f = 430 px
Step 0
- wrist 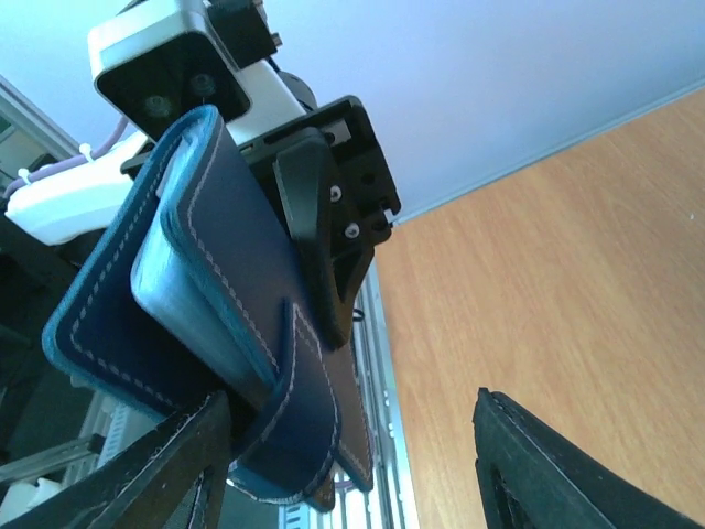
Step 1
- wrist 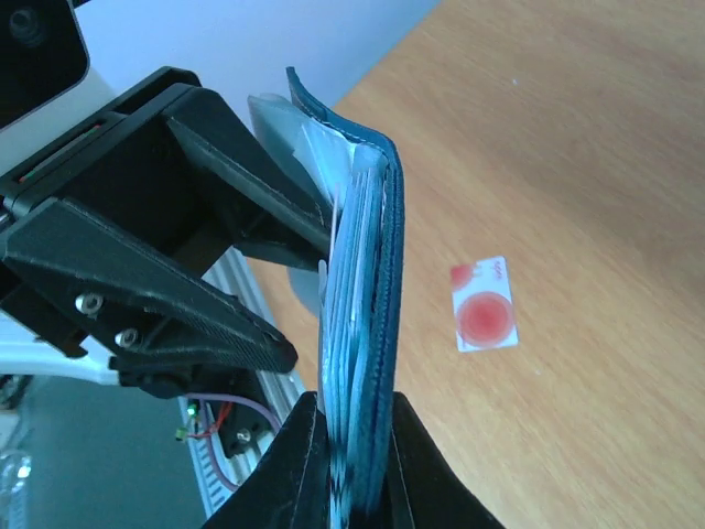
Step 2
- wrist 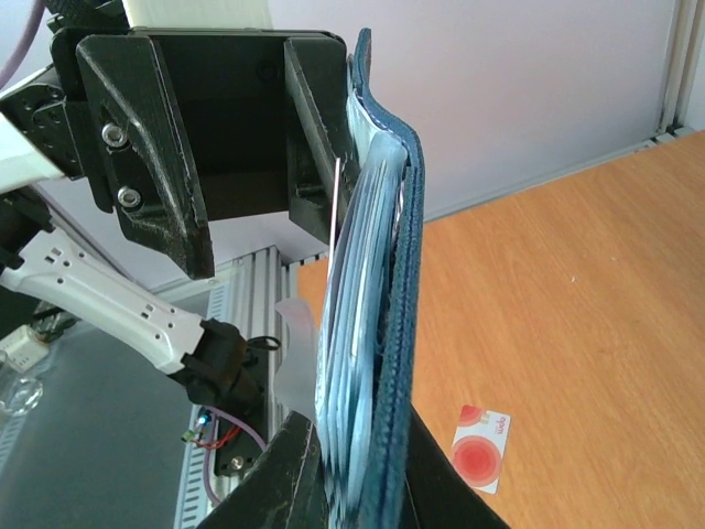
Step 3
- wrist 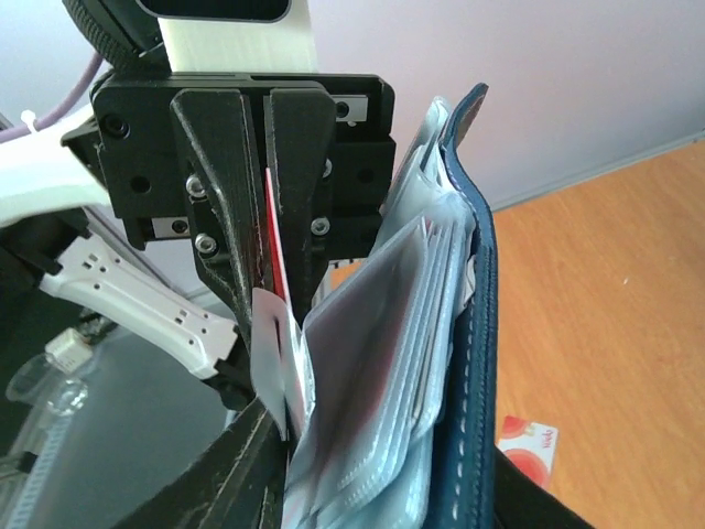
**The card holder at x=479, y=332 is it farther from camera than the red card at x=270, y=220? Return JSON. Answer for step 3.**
{"result": false}

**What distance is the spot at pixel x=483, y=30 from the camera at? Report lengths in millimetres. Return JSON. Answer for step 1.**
{"result_mm": 531}

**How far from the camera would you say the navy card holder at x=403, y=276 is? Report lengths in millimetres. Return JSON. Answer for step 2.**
{"result_mm": 66}

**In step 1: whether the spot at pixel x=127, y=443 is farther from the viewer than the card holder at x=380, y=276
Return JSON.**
{"result": true}

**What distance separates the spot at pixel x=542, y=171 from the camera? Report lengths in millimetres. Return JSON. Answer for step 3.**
{"result_mm": 733}

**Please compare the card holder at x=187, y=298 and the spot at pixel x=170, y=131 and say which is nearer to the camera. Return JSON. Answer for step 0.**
{"result": "card holder at x=187, y=298"}

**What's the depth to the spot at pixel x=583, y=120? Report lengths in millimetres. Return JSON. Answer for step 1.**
{"result_mm": 419}

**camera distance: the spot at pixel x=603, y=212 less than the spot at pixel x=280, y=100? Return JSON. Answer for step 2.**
{"result": false}

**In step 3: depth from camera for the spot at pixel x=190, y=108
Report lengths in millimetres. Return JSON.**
{"result_mm": 116}

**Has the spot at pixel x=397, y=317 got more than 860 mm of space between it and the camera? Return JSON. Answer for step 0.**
{"result": false}

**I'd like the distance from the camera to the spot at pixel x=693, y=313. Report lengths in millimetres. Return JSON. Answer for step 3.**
{"result_mm": 470}

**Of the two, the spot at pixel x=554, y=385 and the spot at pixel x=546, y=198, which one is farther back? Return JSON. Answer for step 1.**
{"result": "spot at pixel x=546, y=198"}

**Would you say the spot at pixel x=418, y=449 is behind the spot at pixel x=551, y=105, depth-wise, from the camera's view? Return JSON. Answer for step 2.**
{"result": false}

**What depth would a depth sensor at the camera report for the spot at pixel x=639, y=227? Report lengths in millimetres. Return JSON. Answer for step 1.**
{"result_mm": 358}

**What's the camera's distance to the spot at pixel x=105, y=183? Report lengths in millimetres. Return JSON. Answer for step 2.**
{"result_mm": 158}

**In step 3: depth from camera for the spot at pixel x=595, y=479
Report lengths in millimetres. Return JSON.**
{"result_mm": 404}

